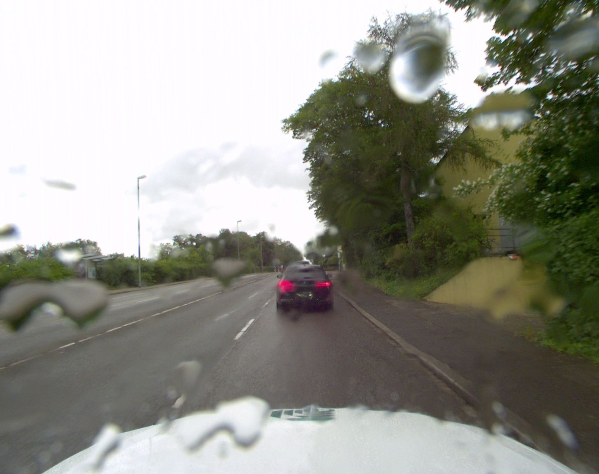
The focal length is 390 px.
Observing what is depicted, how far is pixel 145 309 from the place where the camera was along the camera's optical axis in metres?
14.5

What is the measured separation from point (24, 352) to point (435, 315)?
9.02 metres

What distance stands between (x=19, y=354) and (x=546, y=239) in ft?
30.8

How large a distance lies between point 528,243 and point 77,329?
1047 cm

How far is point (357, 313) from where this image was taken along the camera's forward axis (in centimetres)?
1178

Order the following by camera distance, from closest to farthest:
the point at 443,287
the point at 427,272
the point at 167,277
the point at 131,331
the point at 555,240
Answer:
the point at 555,240 → the point at 131,331 → the point at 443,287 → the point at 427,272 → the point at 167,277

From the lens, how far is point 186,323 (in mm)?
10508

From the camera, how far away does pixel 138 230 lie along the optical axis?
36.3 meters

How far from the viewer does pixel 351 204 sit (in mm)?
22488

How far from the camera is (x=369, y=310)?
39.2ft

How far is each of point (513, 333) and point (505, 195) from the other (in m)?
2.49

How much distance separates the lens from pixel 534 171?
7.00 m

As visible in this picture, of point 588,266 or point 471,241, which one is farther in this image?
point 471,241

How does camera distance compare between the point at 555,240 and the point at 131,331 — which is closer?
the point at 555,240

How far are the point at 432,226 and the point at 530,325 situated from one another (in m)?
8.23

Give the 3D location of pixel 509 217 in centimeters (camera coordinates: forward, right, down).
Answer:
(834, 443, -39)

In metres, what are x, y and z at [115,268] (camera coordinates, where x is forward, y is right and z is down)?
(35.19, -16.63, 2.86)

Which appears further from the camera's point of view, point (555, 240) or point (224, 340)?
point (224, 340)

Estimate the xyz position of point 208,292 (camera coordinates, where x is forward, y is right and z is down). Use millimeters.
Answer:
(22481, -5269, 3222)

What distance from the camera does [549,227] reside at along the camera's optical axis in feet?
20.4

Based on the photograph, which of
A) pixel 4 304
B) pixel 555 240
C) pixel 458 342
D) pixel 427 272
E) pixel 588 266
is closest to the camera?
pixel 588 266

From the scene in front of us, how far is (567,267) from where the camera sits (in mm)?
5678

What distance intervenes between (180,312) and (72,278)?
15.6m
